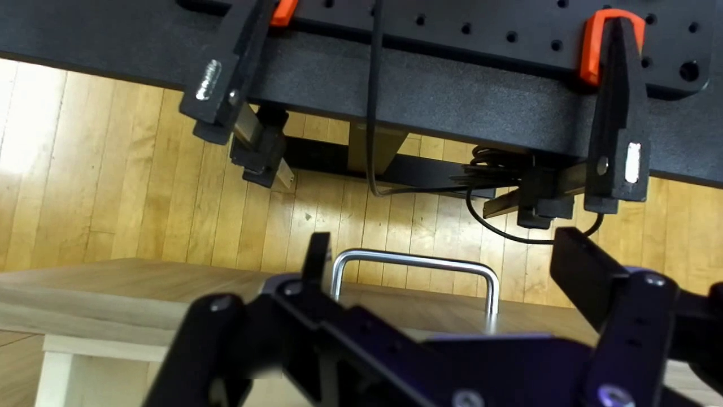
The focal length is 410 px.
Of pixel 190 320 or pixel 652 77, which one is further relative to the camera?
pixel 652 77

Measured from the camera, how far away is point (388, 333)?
91 mm

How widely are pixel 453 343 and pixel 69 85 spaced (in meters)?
1.023

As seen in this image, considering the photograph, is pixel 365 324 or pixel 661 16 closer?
pixel 365 324

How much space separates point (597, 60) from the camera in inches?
8.49

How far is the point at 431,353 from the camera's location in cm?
8.2

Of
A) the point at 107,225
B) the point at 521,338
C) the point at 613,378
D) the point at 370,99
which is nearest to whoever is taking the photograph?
the point at 613,378

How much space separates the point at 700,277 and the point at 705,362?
1.216 metres

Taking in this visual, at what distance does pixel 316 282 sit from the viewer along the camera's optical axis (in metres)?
0.126

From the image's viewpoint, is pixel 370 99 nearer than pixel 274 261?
Yes

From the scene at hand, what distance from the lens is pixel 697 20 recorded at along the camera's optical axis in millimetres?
225

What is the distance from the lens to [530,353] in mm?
93

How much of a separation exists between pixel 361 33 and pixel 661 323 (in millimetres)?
181

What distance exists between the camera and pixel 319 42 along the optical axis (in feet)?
0.703

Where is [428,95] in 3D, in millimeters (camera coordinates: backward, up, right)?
(-215, 56, 34)

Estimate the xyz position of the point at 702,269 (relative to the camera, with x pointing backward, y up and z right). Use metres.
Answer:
(-1.056, -0.169, 0.862)

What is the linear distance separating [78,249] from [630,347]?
39.20 inches

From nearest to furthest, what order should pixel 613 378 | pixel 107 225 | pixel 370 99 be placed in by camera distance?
pixel 613 378
pixel 370 99
pixel 107 225

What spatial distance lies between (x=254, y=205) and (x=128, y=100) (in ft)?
1.110

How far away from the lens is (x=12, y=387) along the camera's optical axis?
611mm

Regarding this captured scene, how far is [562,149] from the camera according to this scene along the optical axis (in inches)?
8.62

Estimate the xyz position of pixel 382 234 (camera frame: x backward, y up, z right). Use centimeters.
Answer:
(-93.6, -6.9, 4.0)

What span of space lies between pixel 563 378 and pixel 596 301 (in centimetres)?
5.8
